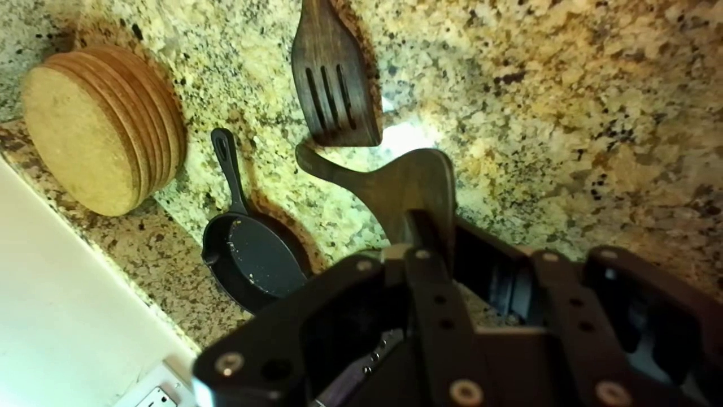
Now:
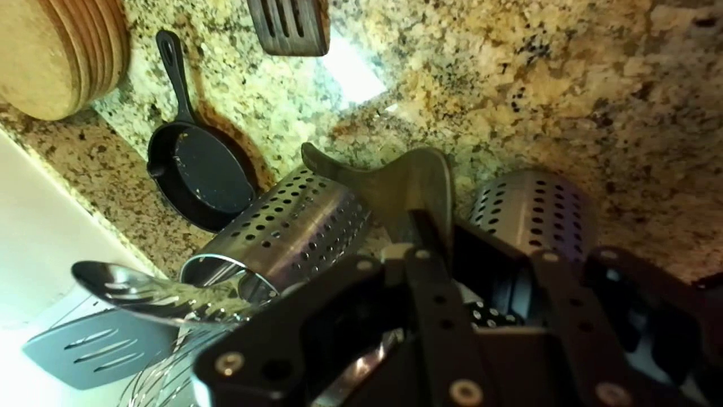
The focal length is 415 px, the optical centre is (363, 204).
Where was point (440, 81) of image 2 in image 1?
[506, 169]
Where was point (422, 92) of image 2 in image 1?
[485, 180]
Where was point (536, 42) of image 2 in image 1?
[617, 127]
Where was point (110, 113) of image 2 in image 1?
[168, 201]
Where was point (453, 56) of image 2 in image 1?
[519, 143]
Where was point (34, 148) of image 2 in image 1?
[97, 244]
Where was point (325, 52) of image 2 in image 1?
[378, 142]
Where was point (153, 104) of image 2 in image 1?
[208, 193]
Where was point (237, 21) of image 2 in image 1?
[288, 115]
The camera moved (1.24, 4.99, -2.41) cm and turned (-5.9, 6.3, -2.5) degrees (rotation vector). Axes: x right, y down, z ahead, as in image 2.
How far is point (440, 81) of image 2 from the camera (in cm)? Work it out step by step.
In image 1: (506, 169)
Lens distortion: small
With the camera's turn undone = (506, 169) rotated by (5.9, -6.3, 2.5) degrees = (460, 132)
Parallax in y = 132 − 81 = 51 px
Pixels from centre = 132 − 204 = -72 px
Depth = (focal length × move down − pixels from centre × move ahead) ÷ parallax = (415 × 4.99 − (-72) × (-2.41)) ÷ 51 = (2070.85 − 173.52) ÷ 51 = 1897.33 ÷ 51 = 37.2 cm
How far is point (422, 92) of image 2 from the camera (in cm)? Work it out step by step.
In image 1: (485, 180)
Lens distortion: small
With the camera's turn undone = (485, 180) rotated by (5.9, -6.3, 2.5) degrees = (440, 142)
Parallax in y = 142 − 92 = 50 px
Pixels from centre = 142 − 204 = -62 px
Depth = (focal length × move down − pixels from centre × move ahead) ÷ parallax = (415 × 4.99 − (-62) × (-2.41)) ÷ 50 = (2070.85 − 149.42) ÷ 50 = 1921.43 ÷ 50 = 38.4 cm
